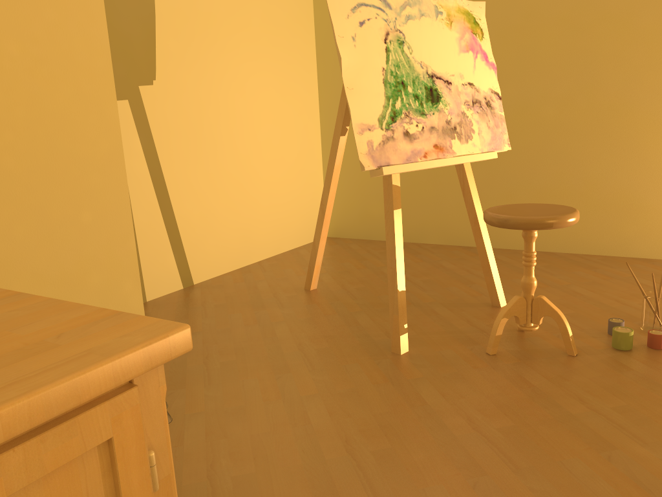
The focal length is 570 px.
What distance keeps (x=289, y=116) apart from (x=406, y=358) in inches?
97.0

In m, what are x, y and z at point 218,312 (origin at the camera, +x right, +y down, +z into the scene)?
(-0.58, 0.33, 2.93)

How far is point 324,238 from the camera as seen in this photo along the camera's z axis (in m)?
3.11

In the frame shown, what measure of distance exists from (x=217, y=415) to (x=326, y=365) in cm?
50

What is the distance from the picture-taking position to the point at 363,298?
9.97 feet

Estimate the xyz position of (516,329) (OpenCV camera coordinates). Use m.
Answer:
(0.80, 0.35, 2.47)

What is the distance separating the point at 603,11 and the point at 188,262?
286cm

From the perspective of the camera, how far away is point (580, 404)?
182cm

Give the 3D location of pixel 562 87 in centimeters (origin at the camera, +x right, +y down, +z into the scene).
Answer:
(144, -100, 356)

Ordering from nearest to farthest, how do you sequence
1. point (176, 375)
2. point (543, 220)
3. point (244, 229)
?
point (543, 220) < point (176, 375) < point (244, 229)

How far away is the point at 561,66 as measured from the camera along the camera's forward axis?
3535 mm

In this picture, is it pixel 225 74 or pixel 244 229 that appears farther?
pixel 244 229

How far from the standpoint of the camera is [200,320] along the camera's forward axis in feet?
9.27

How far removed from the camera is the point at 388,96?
2247mm

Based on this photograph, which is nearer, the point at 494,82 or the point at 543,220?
the point at 543,220

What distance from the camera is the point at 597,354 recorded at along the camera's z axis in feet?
7.14

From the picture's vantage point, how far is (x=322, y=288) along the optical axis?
10.7 ft

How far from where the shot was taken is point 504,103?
12.3 feet

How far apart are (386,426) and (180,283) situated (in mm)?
1987

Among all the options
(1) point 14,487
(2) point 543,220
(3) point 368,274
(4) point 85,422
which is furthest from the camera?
(3) point 368,274

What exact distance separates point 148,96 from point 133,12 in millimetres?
423

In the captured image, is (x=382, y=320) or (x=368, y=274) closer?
(x=382, y=320)

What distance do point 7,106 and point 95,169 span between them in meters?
0.22
